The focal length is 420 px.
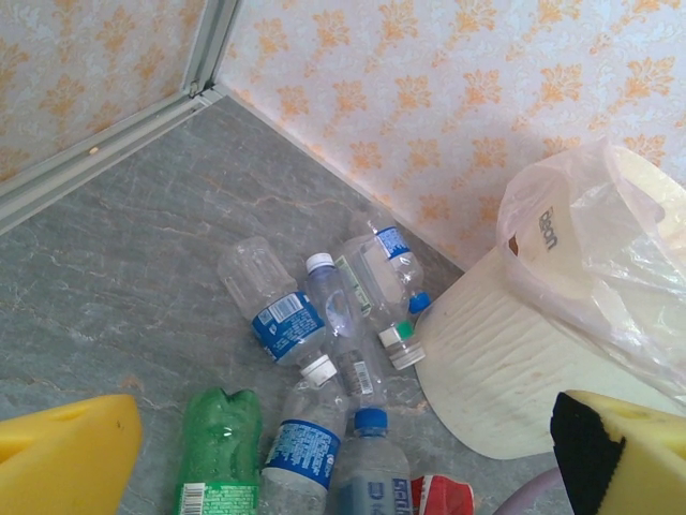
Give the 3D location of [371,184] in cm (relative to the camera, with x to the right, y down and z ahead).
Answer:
(5.6, -12.4, 70.5)

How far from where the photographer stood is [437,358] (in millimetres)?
488

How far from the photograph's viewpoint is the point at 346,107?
2.112 ft

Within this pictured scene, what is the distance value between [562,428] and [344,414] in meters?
0.331

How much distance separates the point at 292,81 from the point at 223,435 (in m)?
0.524

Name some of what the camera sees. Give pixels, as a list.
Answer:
- thin clear liner (601,247)

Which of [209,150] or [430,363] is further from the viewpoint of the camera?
[209,150]

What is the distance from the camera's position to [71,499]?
0.074 meters

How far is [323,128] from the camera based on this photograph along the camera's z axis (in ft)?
2.221

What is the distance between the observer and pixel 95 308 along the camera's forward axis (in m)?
0.376

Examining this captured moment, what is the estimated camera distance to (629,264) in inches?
11.82

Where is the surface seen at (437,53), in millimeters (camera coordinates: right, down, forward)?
(133, -273, 558)

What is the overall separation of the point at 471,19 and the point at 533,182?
10.77 inches

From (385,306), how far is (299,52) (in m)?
0.396

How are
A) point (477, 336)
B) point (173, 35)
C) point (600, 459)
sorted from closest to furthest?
point (600, 459) → point (477, 336) → point (173, 35)

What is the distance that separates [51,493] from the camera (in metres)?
0.070

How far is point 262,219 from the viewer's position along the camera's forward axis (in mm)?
538
